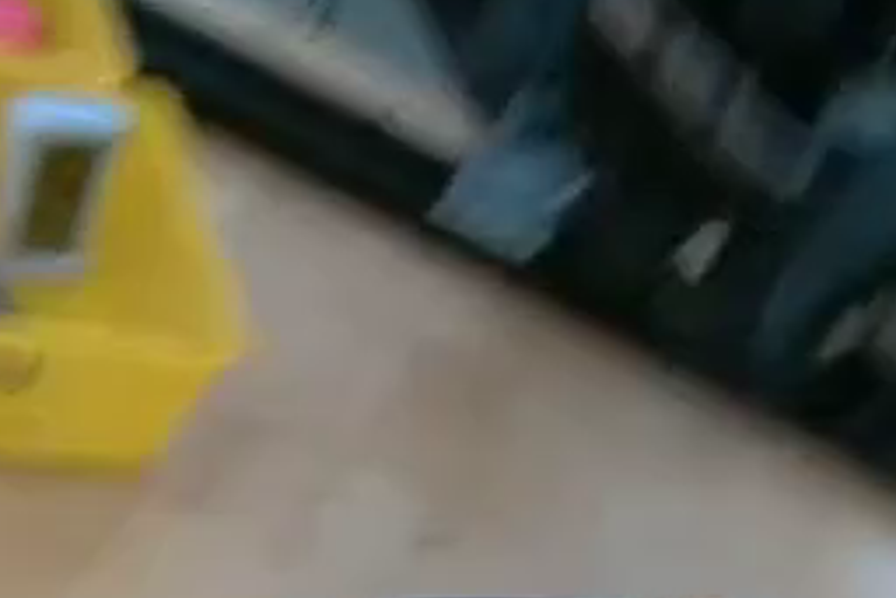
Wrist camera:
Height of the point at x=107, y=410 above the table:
0.028 m
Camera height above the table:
0.238 m
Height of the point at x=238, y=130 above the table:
0.000 m
